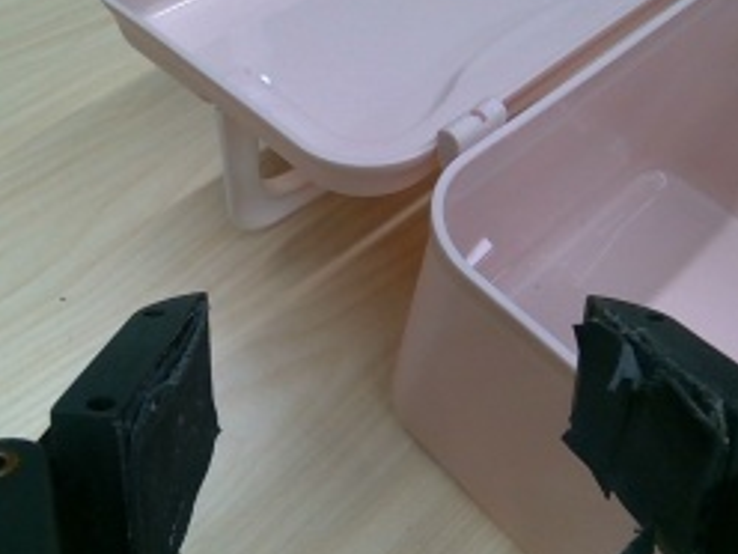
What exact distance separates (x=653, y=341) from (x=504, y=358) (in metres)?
0.08

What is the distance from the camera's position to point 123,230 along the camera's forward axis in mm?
302

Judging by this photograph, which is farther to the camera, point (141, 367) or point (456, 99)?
point (456, 99)

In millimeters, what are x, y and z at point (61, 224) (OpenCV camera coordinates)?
(-146, -25, 301)

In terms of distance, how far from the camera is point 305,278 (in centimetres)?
29.8

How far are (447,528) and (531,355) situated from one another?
0.389ft

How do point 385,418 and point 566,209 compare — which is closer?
point 385,418

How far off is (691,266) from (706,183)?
0.160ft

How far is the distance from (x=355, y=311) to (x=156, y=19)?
14.3 cm

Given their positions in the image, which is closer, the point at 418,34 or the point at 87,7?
the point at 418,34

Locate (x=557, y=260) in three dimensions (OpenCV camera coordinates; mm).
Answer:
(90, -7, 313)

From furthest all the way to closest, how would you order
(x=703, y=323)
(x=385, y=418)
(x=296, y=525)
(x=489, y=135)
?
(x=703, y=323)
(x=385, y=418)
(x=296, y=525)
(x=489, y=135)

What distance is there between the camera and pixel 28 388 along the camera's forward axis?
25.8 centimetres

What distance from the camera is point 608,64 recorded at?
0.660 feet

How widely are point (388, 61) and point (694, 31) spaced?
0.367 ft

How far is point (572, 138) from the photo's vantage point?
230mm

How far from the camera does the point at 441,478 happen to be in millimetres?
255

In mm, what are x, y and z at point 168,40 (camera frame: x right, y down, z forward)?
(-68, -80, 219)

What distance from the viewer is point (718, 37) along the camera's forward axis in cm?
26.6

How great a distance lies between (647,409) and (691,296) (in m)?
0.25

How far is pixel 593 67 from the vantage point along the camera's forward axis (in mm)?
198

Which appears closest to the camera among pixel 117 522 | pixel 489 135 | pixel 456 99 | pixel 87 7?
pixel 117 522

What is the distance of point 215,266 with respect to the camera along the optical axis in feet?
0.98
